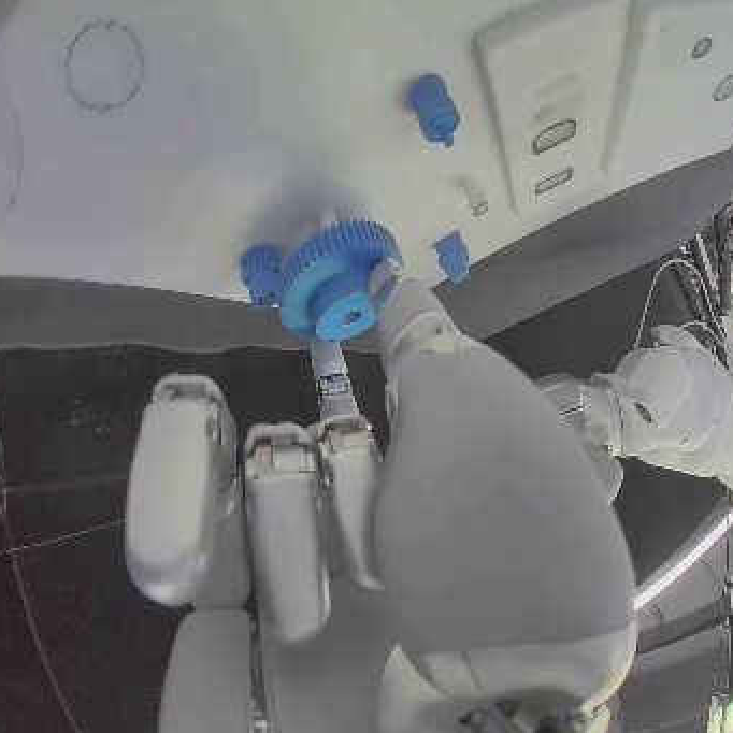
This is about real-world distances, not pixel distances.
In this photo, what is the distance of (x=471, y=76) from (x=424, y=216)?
76 mm

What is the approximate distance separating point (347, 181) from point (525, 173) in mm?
90

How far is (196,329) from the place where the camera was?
18.6cm

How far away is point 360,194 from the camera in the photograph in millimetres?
126

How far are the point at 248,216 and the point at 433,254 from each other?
0.425ft

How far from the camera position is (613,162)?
0.386 ft

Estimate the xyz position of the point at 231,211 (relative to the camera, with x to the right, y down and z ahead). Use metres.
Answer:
(-0.057, -0.051, 0.109)

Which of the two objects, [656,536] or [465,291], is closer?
[465,291]

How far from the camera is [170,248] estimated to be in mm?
111

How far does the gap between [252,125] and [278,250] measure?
64mm

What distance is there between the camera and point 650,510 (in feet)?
2.258

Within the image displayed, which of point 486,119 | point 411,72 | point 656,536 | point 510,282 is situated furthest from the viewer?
point 656,536

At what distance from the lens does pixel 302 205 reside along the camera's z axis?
4.78 inches

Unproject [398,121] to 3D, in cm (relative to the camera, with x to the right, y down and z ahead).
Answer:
(1.0, -7.3, 9.4)

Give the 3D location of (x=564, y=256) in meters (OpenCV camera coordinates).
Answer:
(0.214, -0.102, 0.265)

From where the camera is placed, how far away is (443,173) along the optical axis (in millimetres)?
125

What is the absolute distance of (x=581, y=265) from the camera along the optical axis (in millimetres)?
302

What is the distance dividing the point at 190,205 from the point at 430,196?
0.111 m

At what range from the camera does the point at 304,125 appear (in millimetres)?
87

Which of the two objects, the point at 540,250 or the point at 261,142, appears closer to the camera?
the point at 261,142

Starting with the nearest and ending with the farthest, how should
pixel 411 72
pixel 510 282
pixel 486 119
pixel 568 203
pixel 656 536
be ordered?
1. pixel 411 72
2. pixel 486 119
3. pixel 568 203
4. pixel 510 282
5. pixel 656 536

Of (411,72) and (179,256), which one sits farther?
(179,256)

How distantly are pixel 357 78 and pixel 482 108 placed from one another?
0.051m
